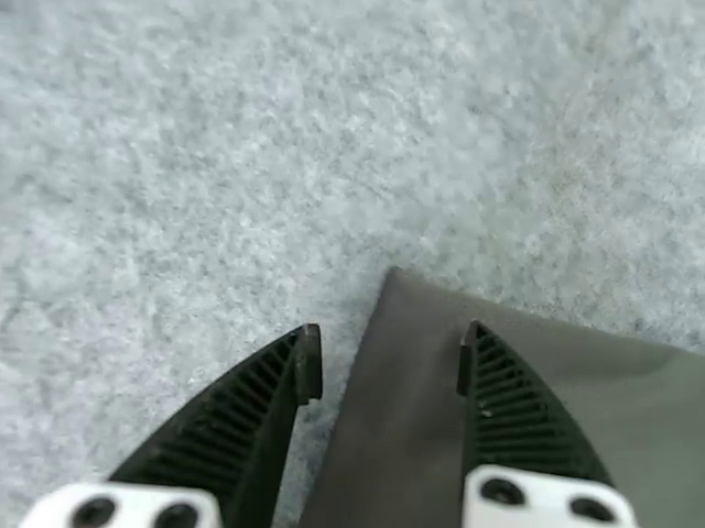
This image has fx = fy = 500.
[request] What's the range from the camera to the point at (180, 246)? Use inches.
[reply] Roughly 5.5 in
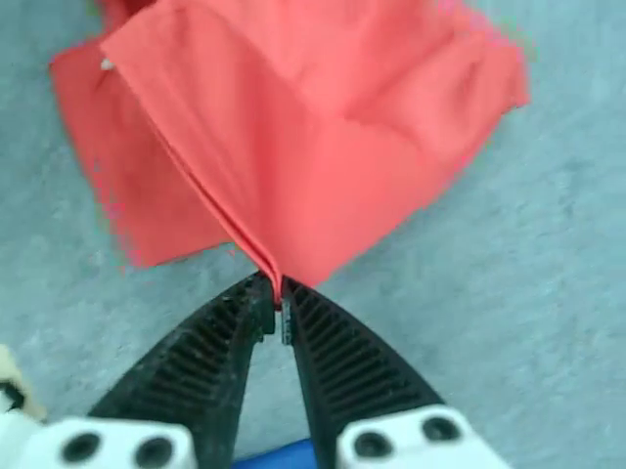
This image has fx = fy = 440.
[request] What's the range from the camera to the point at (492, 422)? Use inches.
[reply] Roughly 12.9 in
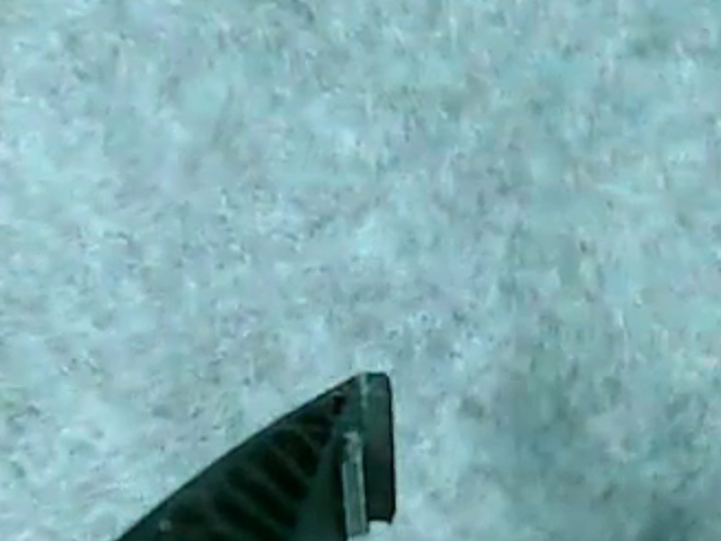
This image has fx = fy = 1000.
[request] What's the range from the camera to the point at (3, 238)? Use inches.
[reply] Roughly 6.7 in
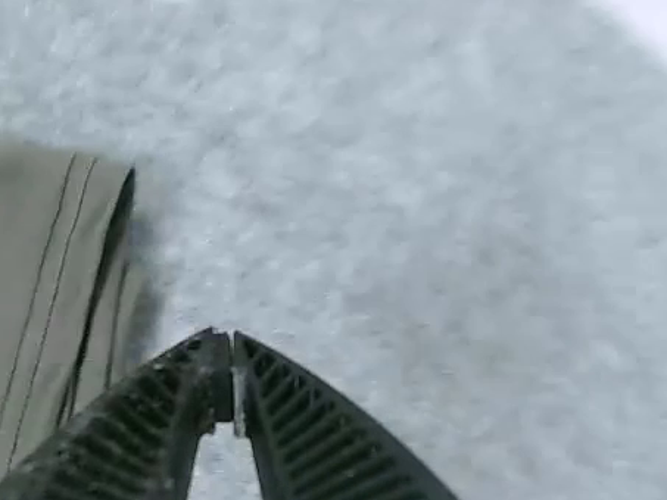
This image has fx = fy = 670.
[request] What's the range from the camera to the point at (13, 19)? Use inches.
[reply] Roughly 9.2 in
